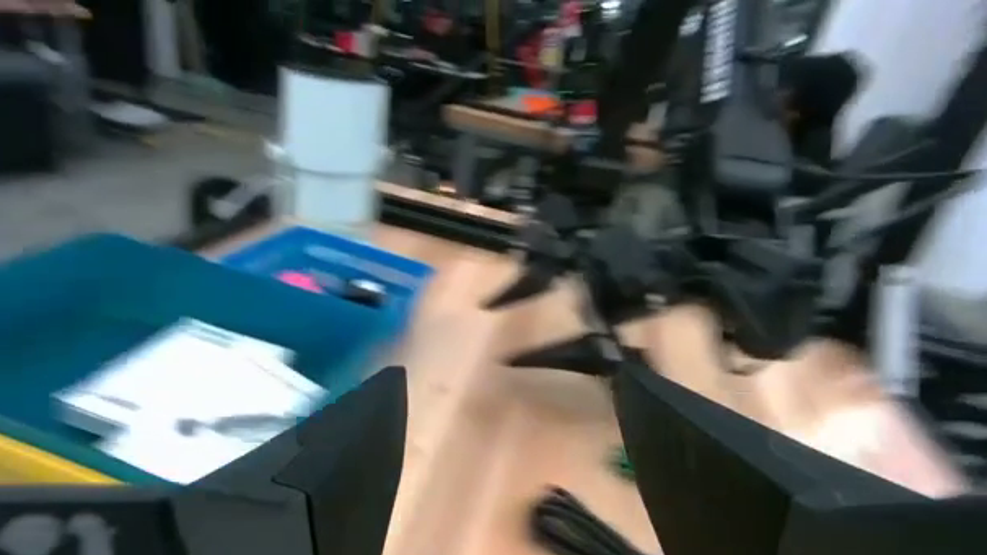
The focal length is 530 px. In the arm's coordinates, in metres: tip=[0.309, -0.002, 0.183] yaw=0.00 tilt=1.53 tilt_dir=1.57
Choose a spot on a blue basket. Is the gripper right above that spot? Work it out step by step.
Blue basket: at (65, 306)
Where the gripper would land: below the image
Offset right in the image ≈ -0.295 m
Offset up in the image ≈ 0.269 m
Image right, in the arm's axes = (cos(yaw), sin(yaw)) = (cos(0.00), sin(0.00)) = (1.000, 0.000)
Image up, in the arm's axes = (-sin(yaw), cos(yaw)) = (0.000, 1.000)
Move = offset right · image right + offset up · image up = -0.295 · (1.000, 0.000) + 0.269 · (0.000, 1.000) = (-0.295, 0.269) m
Goal = tip + move = (0.309, -0.002) + (-0.295, 0.269) = (0.014, 0.267) m
Length of the move = √((-0.295)² + 0.269²) = 0.399 m
Lined up (within 0.02 m)? 0.399 ≥ 0.02, so no
